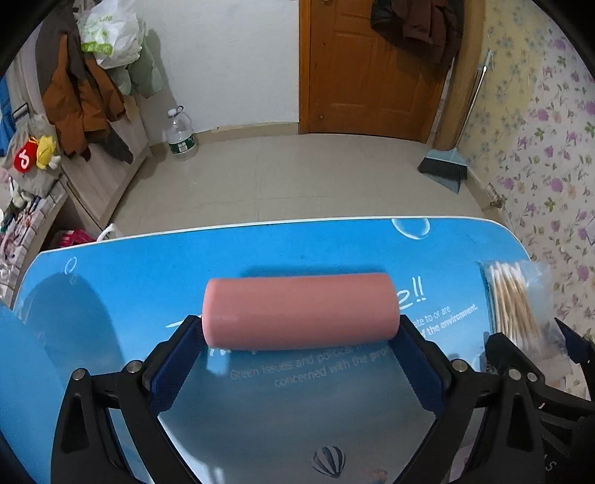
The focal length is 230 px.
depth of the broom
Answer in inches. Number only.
39

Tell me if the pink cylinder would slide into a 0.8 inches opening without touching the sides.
No.

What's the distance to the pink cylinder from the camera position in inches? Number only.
4

